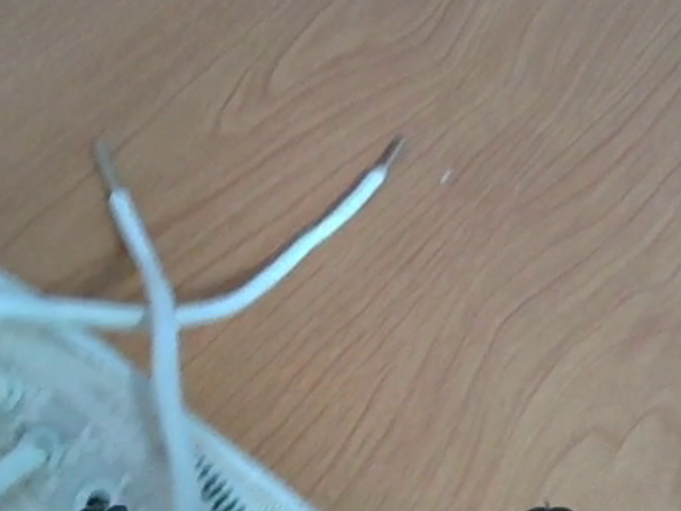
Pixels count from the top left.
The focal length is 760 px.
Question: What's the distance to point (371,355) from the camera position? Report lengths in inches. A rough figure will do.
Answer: I'd estimate 9 in.

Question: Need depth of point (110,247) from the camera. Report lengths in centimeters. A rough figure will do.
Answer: About 22 cm.

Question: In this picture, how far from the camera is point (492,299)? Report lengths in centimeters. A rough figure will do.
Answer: Roughly 26 cm.

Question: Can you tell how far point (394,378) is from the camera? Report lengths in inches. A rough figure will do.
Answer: About 9 in from the camera.

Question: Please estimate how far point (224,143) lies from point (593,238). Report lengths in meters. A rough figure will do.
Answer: The distance is about 0.14 m.

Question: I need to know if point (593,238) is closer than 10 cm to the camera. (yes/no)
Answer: No

